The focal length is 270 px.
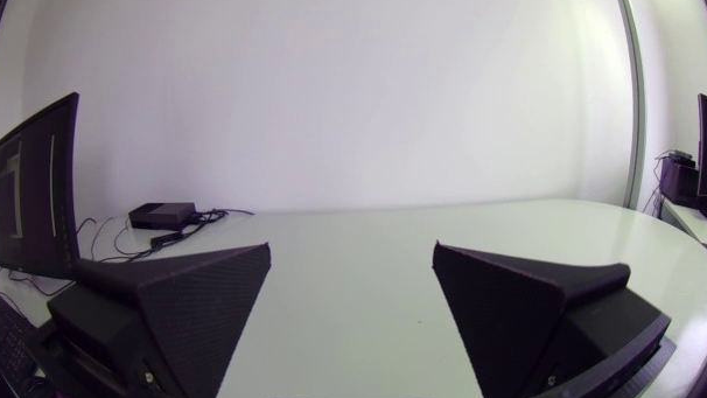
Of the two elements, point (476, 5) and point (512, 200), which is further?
point (512, 200)

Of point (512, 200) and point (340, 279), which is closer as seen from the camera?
point (340, 279)

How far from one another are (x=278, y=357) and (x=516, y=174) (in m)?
0.885

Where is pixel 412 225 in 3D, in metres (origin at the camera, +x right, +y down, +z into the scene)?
(0.158, 0.073, 0.698)

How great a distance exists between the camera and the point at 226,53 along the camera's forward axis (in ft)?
2.129

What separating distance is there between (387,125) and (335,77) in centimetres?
20.5

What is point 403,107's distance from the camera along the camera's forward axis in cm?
72.6

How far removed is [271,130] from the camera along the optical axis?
0.738 meters

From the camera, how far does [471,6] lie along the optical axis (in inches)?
24.08

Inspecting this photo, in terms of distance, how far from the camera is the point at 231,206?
81.6 centimetres

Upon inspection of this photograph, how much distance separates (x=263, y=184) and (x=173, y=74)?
500mm

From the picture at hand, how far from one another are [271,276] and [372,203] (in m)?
0.422

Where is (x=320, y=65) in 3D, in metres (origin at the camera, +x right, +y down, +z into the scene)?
(-0.094, -0.374, 0.679)

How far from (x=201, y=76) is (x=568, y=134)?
4.359ft

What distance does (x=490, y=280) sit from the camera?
0.231ft

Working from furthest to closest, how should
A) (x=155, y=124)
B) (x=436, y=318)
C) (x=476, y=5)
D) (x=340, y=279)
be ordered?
(x=155, y=124) > (x=476, y=5) > (x=340, y=279) > (x=436, y=318)

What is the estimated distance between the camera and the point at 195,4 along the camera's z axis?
0.575 metres

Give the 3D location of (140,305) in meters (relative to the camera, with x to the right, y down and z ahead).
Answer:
(-0.044, 0.023, 0.039)

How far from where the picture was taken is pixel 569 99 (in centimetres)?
70.8

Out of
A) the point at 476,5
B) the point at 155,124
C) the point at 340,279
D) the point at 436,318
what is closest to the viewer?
the point at 436,318

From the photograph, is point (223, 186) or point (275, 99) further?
point (223, 186)

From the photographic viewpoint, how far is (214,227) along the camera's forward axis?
0.719 meters
